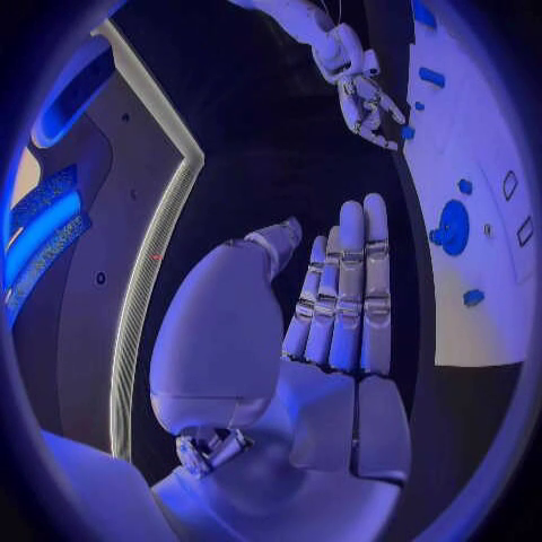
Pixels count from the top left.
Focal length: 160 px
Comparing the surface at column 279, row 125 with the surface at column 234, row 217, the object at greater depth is the surface at column 279, row 125.
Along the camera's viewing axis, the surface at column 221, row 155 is 4.6 ft out.
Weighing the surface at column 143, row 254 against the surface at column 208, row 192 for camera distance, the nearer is the surface at column 143, row 254.
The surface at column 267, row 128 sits 4.0 ft from the camera.
